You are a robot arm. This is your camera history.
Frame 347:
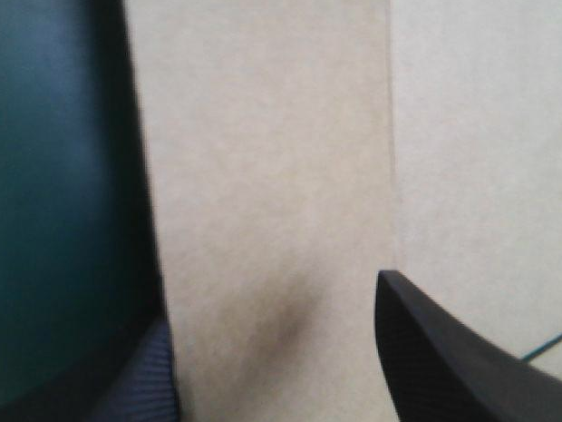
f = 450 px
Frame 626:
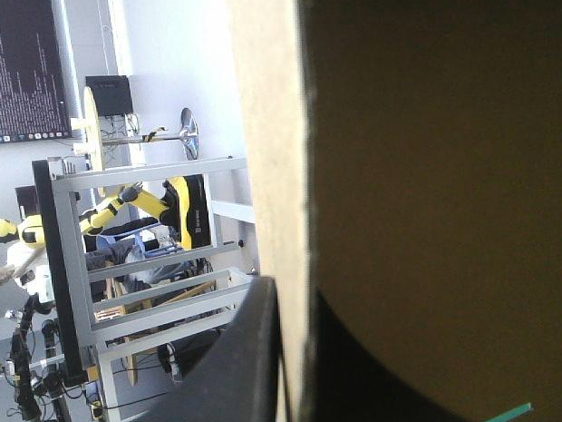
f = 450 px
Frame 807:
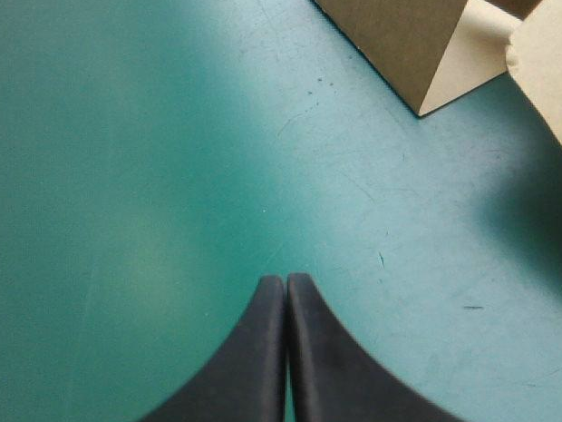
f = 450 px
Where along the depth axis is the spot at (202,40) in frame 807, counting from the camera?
around 0.367 m

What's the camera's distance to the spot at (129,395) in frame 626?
around 2.247 m

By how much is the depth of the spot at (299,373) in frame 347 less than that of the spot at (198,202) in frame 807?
0.160 m

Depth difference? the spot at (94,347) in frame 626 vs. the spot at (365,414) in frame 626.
around 1.772 m

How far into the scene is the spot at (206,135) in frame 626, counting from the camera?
around 2.973 m

